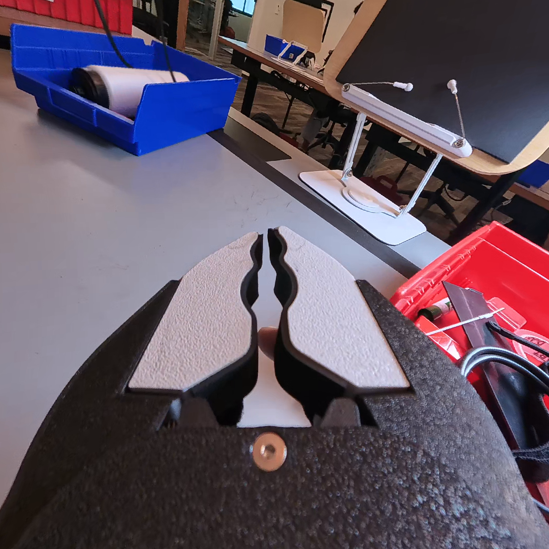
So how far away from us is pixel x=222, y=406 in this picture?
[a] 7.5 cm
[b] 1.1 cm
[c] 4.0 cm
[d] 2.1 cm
[a] 7.5 cm
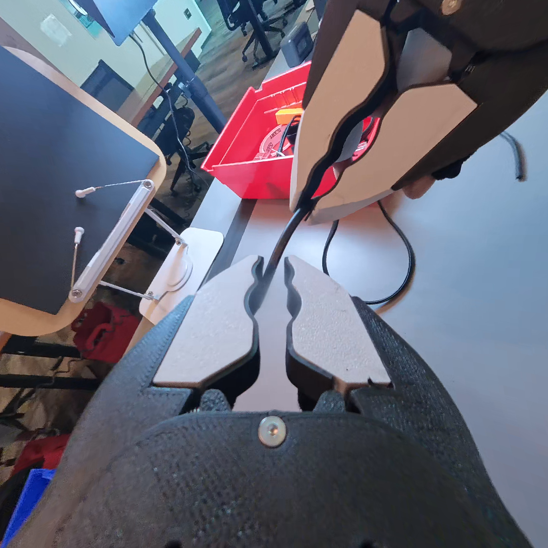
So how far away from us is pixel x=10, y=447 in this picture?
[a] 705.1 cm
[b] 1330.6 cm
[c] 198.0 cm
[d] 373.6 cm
[c] 198.0 cm
